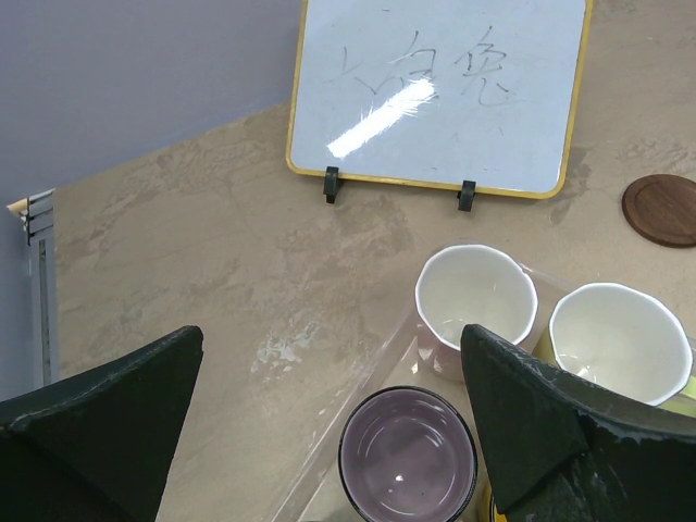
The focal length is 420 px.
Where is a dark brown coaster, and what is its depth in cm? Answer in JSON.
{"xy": [658, 203], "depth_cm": 43.1}
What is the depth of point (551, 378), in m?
0.094
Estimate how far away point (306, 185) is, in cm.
50.7
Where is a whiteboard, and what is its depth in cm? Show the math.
Location: (438, 92)
Edge pixels: (296, 71), (575, 100)
Size in the image = √((575 − 296)² + (100 − 71)²) = 281 px
Real size ≈ 29.7 cm
Depth = focal length × real size ÷ size in the image = 420 × 29.7 ÷ 281 = 44.4 cm
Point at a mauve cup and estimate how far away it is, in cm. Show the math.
Location: (407, 450)
Edge pixels: (339, 454), (475, 454)
Size in the image = 475 − 339 = 136 px
Real size ≈ 8.7 cm
Depth = focal length × real size ÷ size in the image = 420 × 8.7 ÷ 136 = 26.9 cm
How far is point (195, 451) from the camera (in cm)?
37.0
